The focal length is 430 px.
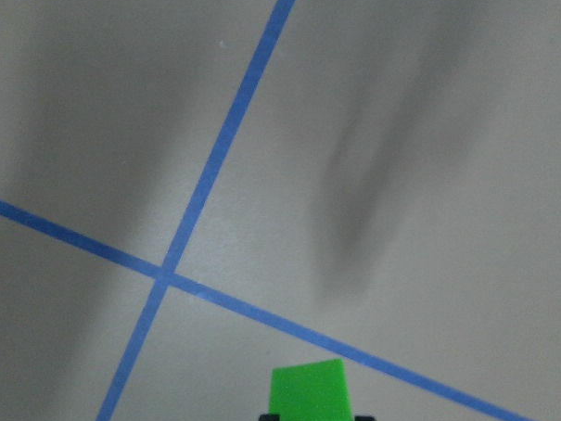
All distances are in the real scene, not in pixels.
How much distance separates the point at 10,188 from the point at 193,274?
0.134 metres

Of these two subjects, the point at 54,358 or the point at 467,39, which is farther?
the point at 54,358

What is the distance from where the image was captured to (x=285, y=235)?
0.982ft

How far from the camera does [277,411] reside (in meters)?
0.161

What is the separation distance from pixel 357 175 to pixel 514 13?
13.9 cm

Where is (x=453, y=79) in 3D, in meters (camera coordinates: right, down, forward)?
(0.112, -0.085, 0.276)

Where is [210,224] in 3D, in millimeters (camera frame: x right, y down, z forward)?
(-48, 10, 296)

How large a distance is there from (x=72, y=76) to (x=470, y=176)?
0.269m

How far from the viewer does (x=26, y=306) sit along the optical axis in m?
0.307

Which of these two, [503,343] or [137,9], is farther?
[503,343]

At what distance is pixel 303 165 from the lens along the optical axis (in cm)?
28.8

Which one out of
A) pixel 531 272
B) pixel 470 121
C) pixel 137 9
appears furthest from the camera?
pixel 531 272

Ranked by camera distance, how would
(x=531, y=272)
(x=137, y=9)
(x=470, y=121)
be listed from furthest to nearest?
(x=531, y=272), (x=470, y=121), (x=137, y=9)

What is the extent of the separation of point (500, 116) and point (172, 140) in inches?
8.53

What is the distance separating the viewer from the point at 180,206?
0.292 meters

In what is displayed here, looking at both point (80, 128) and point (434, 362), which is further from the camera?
point (434, 362)

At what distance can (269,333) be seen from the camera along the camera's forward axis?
318 mm

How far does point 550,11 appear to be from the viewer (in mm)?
266

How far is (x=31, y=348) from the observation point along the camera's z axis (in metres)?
0.316

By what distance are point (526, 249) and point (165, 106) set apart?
0.269 m

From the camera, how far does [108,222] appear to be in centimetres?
29.4

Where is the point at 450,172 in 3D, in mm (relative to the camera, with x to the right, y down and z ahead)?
(115, -26, 291)

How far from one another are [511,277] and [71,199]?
314 millimetres
